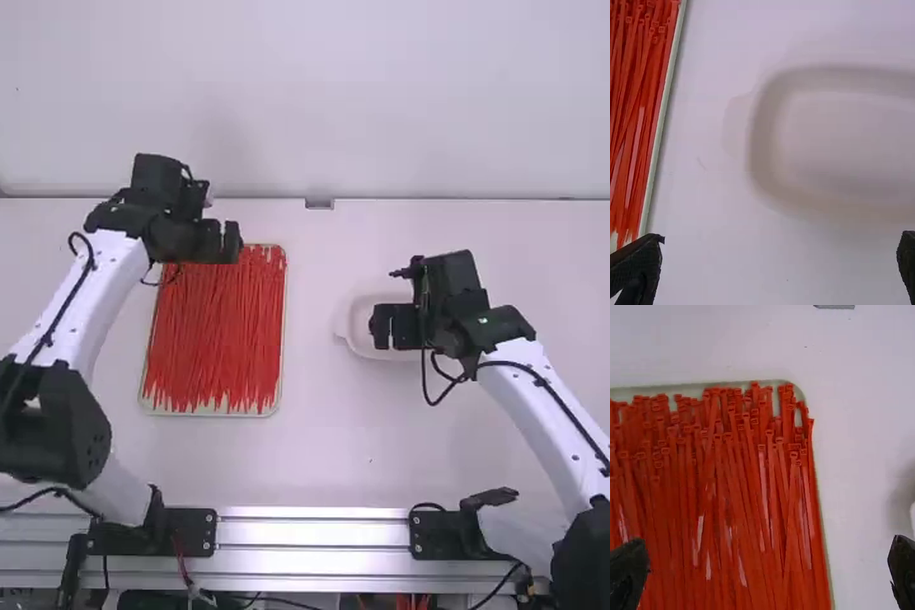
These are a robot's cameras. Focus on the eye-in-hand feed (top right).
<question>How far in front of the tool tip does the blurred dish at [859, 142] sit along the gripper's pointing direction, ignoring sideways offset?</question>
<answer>Approximately 15.6 cm.</answer>
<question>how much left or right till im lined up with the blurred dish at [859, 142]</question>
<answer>7.7 cm to the right, approximately.</answer>
